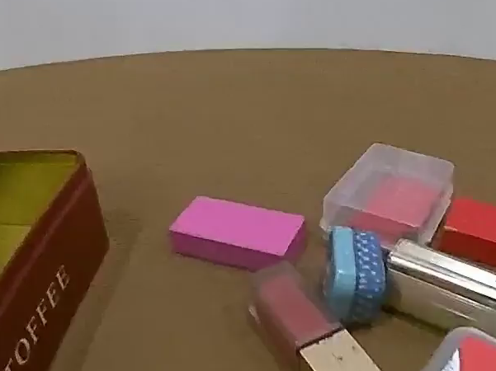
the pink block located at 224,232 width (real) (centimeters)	2.8
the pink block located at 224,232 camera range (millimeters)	205
